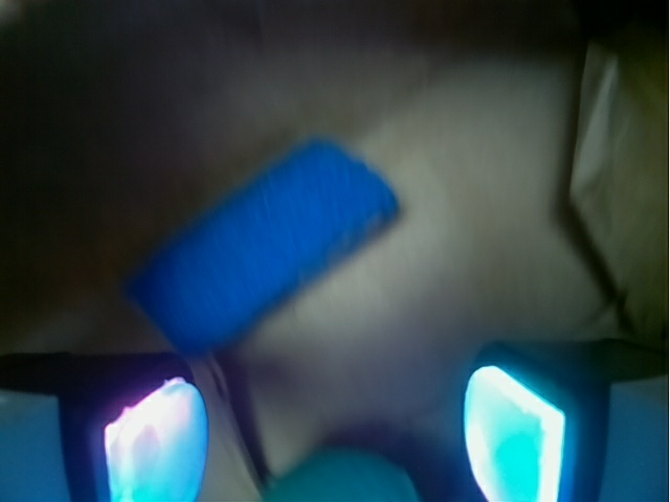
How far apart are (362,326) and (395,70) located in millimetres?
74

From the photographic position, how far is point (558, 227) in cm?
8.9

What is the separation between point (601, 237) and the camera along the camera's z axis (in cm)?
8.0

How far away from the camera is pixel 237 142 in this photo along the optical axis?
0.319 feet

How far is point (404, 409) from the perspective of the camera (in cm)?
9.2

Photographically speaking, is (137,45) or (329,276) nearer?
(137,45)

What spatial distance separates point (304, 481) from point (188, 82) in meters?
0.095

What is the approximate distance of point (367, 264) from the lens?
98 mm

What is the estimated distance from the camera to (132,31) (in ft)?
0.227

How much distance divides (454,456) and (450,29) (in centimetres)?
11.9

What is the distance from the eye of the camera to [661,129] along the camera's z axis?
0.083 m

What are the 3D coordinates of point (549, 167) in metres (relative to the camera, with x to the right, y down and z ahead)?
(0.063, -0.024, 0.091)

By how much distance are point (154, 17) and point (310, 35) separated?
3.9 cm

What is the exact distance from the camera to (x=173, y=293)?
89 millimetres

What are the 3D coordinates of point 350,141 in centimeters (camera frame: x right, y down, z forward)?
(0.9, -3.4, 10.1)

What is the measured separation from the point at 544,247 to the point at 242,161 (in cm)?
8.7

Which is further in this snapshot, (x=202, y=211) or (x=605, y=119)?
(x=202, y=211)

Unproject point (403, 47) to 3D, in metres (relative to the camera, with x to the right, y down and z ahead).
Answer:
(0.024, -0.060, 0.096)

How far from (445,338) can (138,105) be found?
9.7 cm

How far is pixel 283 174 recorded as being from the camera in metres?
0.086
